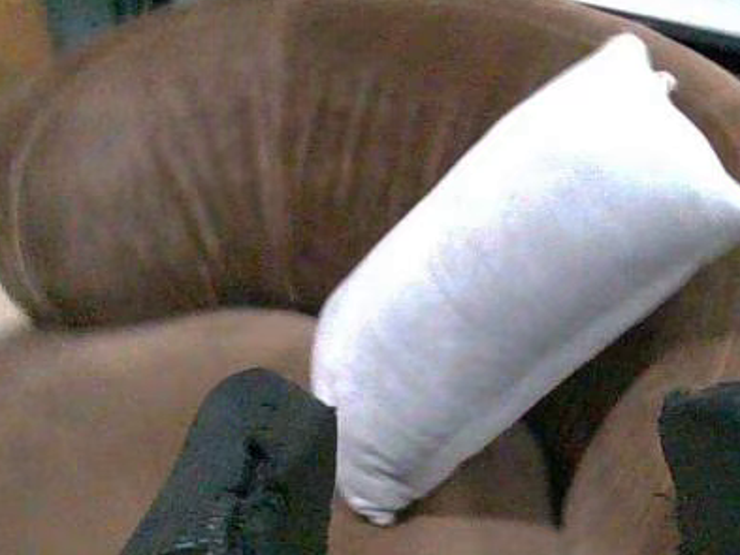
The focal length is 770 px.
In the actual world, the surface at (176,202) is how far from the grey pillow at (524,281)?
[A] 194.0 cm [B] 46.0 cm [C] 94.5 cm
[B] 46.0 cm
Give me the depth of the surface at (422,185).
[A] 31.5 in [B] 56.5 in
[A] 31.5 in
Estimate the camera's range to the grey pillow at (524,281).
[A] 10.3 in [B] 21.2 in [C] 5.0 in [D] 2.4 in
[B] 21.2 in
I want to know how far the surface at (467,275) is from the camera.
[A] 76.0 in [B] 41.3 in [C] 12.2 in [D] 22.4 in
[D] 22.4 in
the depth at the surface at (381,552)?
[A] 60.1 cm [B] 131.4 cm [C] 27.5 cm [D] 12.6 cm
[A] 60.1 cm
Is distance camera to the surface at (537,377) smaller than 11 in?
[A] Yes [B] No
[B] No
